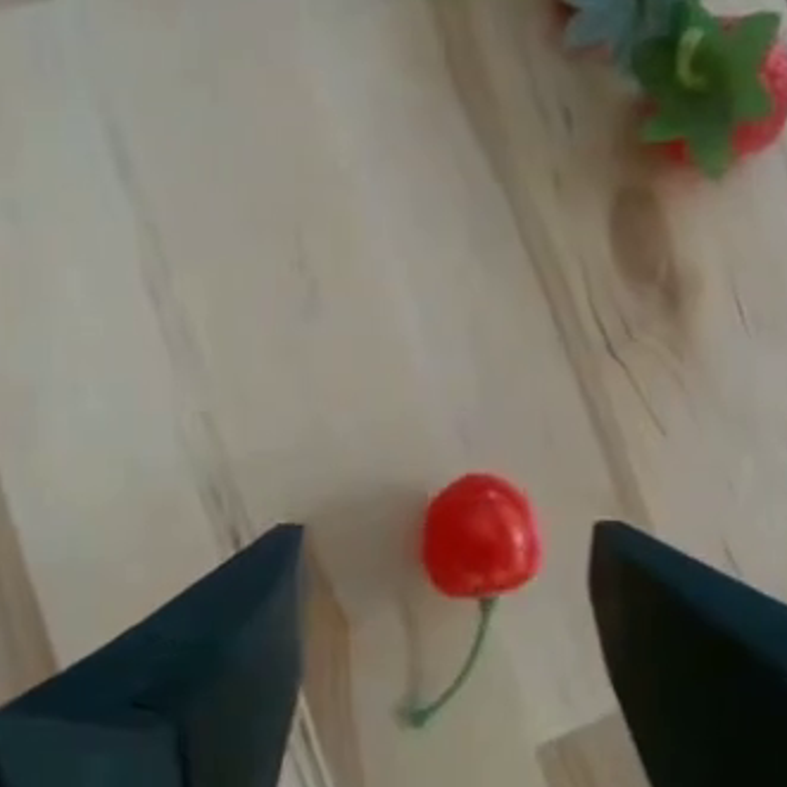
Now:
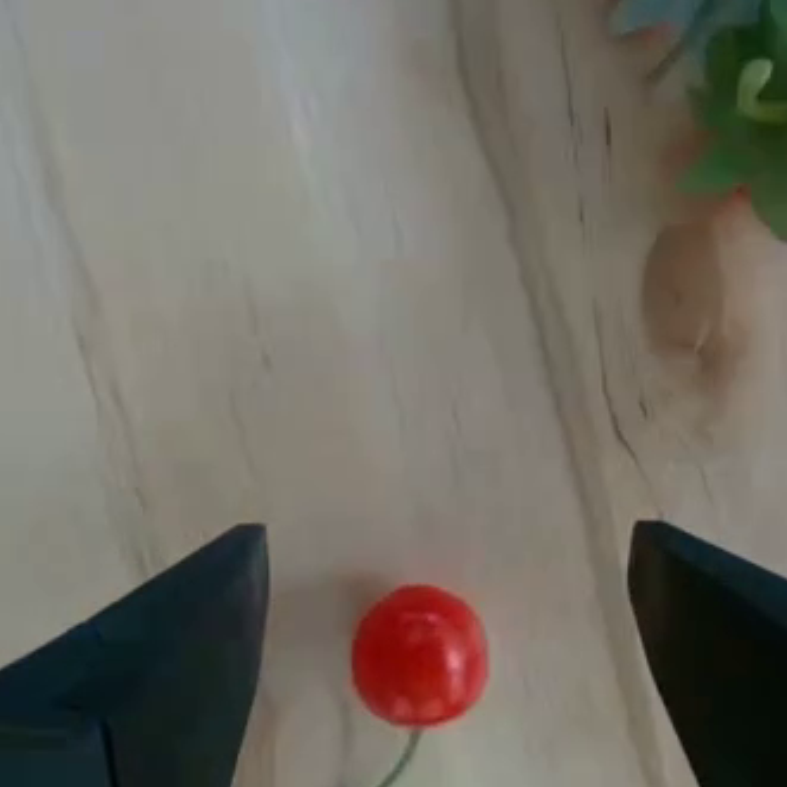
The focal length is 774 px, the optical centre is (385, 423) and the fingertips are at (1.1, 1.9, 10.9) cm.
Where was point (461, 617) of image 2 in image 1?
[515, 495]
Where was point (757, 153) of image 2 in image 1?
[688, 113]
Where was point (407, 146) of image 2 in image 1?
[417, 132]
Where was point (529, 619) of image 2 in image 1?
[559, 515]
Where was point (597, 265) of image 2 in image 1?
[574, 219]
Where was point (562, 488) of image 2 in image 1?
[571, 397]
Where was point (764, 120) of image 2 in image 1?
[691, 86]
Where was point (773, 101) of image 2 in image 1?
[695, 74]
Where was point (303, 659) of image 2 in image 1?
[367, 576]
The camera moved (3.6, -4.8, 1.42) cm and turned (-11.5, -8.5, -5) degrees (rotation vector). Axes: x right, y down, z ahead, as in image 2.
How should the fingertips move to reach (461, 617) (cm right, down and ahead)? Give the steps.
In image 1: (515, 495)
Lens distortion: small
Corrected for the turn = (515, 495) rotated by (11.5, 8.5, 5) degrees = (637, 355)
Parallax in y = 355 − 617 = -262 px
Pixels from centre = 355 − 423 = -68 px
Depth = (focal length × move down − pixels from centre × move ahead) ÷ parallax = (774 × (-4.8) − (-68) × 1.42) ÷ (-262) = (-3715.2 − (-96.56)) ÷ (-262) = -3618.64 ÷ (-262) = 13.8 cm
Right of the camera = (x − centre x) × depth ÷ focal length = (461 − 385) × 13.8 ÷ 774 = 1.4 cm
Down from the camera = (y − centre y) × depth ÷ focal length = (617 − 423) × 13.8 ÷ 774 = 3.5 cm
Offset = (right, down, depth) − fingertips = (1.4, 3.5, 13.8) − (1.1, 1.9, 10.9) = (0.3, 1.6, 2.9) cm
Between the fingers? no
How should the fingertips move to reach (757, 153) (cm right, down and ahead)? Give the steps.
In image 1: (688, 113)
Lens distortion: small
Corrected for the turn = (688, 113) rotated by (11.5, 8.5, 5) degrees = (914, -82)
Parallax in y = -82 − 153 = -235 px
Pixels from centre = -82 − 423 = -505 px
Depth = (focal length × move down − pixels from centre × move ahead) ÷ parallax = (774 × (-4.8) − (-505) × 1.42) ÷ (-235) = (-3715.2 − (-717.1)) ÷ (-235) = -2998.1 ÷ (-235) = 12.8 cm
Right of the camera = (x − centre x) × depth ÷ focal length = (757 − 385) × 12.8 ÷ 774 = 6.2 cm
Down from the camera = (y − centre y) × depth ÷ focal length = (153 − 423) × 12.8 ÷ 774 = -4.5 cm
Offset = (right, down, depth) − fingertips = (6.2, -4.5, 12.8) − (1.1, 1.9, 10.9) = (5.1, -6.4, 1.9) cm
Between the fingers? no
